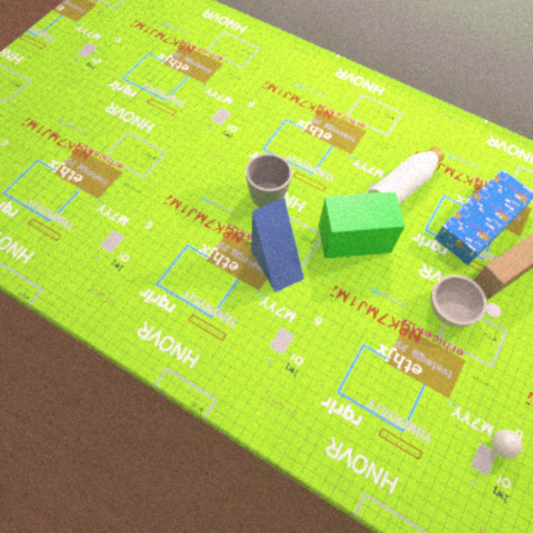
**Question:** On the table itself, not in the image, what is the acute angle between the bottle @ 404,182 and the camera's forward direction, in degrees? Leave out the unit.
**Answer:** 43

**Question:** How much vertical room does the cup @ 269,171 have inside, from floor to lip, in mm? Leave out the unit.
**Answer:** 61

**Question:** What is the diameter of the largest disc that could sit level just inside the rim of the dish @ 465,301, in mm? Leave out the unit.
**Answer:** 70

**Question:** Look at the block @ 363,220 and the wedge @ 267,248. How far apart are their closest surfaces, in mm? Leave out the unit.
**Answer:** 46

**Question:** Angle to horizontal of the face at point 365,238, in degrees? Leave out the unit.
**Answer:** 90

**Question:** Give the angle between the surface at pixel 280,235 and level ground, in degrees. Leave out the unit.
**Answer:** 55

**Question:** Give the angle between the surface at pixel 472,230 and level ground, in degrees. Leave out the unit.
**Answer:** 0

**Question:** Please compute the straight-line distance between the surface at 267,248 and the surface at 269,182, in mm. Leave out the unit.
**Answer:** 166

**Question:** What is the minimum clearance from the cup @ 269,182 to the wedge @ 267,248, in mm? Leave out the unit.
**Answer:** 46

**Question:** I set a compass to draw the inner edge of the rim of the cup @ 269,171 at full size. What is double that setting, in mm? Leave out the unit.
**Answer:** 65

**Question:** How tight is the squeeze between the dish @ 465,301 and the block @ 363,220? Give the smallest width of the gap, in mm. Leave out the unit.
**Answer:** 83

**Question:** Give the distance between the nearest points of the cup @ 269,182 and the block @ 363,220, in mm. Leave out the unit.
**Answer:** 62

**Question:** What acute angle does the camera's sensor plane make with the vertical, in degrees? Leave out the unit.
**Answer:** 63

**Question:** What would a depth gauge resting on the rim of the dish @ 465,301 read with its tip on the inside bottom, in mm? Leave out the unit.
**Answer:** 30

